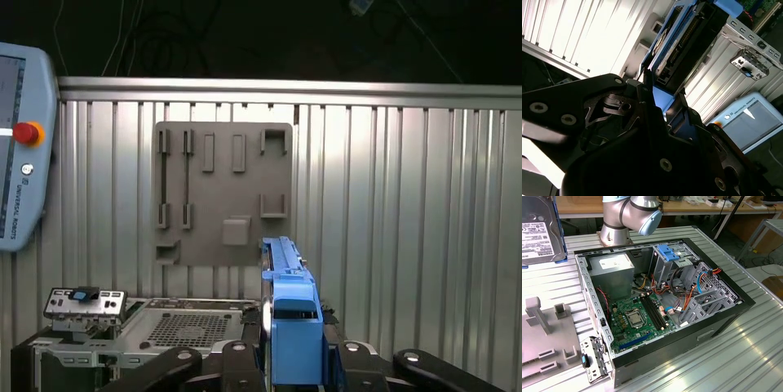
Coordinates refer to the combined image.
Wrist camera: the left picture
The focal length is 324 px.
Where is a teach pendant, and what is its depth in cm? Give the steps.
Position in the image: (20, 148)
Opposite edges: (28, 46), (28, 237)
Size in the image = 237 - 46 = 191 px
Actual size: about 27.3 cm
Depth = focal length * actual size / size in the image = 324 * 27.3 / 191 = 46.3 cm
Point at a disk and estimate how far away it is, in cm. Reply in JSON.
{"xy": [290, 314], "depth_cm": 13.5}
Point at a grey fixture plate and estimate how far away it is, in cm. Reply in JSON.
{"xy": [222, 191], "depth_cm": 48.8}
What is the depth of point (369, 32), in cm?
129.8
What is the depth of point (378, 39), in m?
1.30
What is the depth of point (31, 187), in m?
0.46
